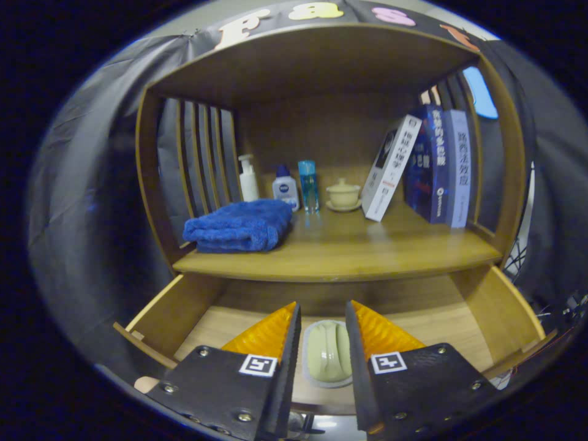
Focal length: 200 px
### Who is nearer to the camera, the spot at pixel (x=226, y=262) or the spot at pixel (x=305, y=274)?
The spot at pixel (x=305, y=274).

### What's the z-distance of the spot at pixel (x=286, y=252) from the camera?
303 mm.

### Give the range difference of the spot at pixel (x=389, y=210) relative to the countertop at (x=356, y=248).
147 mm.

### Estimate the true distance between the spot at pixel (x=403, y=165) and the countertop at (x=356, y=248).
203 mm.

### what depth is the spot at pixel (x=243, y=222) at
307 mm.

